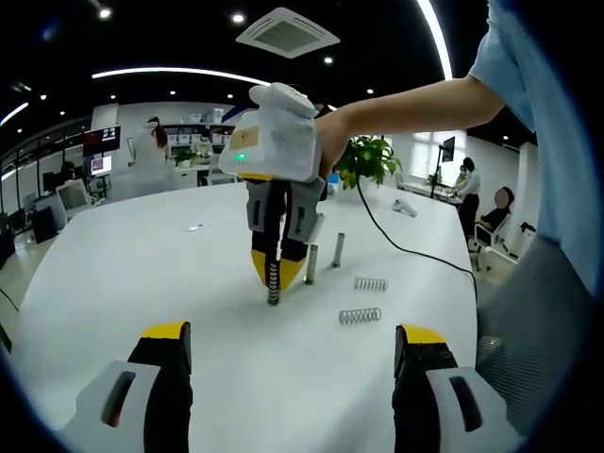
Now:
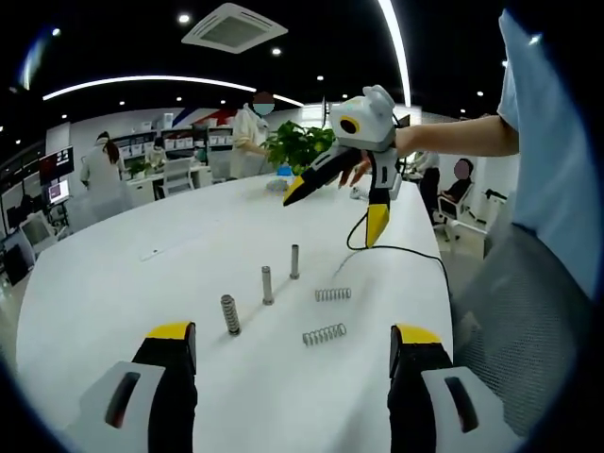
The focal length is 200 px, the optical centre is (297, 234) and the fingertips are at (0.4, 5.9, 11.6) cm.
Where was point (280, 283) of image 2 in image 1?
[323, 268]
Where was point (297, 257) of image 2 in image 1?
[342, 246]
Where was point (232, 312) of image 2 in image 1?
[277, 280]
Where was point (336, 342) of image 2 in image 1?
[369, 325]
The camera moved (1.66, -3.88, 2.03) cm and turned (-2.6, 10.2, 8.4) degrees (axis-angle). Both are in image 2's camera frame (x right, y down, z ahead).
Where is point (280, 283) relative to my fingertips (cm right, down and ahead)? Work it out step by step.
Match in image 1: (323, 268)
Lens distortion: small
Corrected for the turn = (323, 268) rotated by (2.6, -10.2, -8.4) degrees = (291, 257)
Shift in y = 257 - 283 = -26 px
Pixels from centre = 257 - 234 = 23 px
Depth = (focal length · move down - pixels from centre · move ahead) / shift = (200 · (-3.88) - 23 · 2.03) / (-26) = (-776 - 46.69) / (-26) = -822.69 / (-26) = 31.6 cm
Right of the camera ≈ -2.6 cm
Down from the camera ≈ 8.0 cm
Offset = (right, down, depth) - fingertips = (-2.6, 8.0, 31.6) - (0.4, 5.9, 11.6) = (-3.0, 2.1, 20.0) cm
Between the fingers? no
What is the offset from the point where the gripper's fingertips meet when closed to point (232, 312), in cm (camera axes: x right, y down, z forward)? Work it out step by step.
Match in image 1: (277, 280)
Lens distortion: too large to triangulate
Depth by eye ≈ 19.9 cm
Right of the camera ≈ -7.0 cm
Down from the camera ≈ 8.6 cm
Offset = (right, down, depth) - fingertips = (-7.0, 8.6, 19.9) - (0.4, 5.9, 11.6) = (-7.4, 2.7, 8.3) cm
Between the fingers? no
